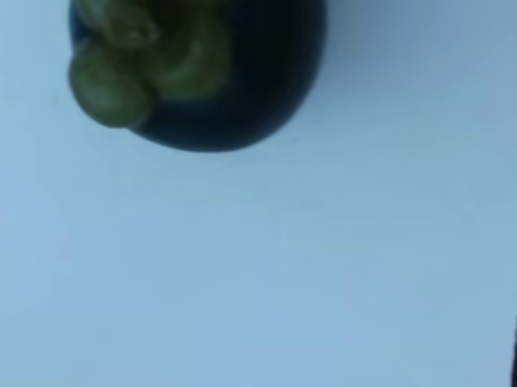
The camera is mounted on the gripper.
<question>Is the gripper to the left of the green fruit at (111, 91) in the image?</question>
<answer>no</answer>
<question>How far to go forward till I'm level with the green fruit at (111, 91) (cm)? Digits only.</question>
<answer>7.0</answer>
